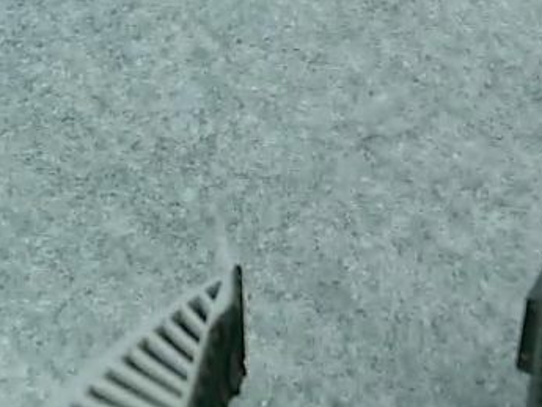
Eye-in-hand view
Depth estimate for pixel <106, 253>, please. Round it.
About 25 centimeters.
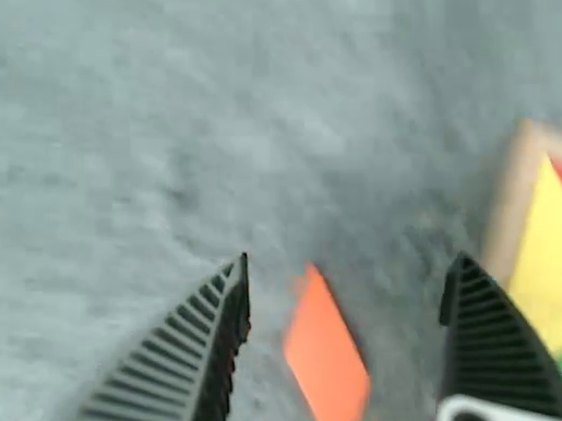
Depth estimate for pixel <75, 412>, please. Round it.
About 8 centimeters.
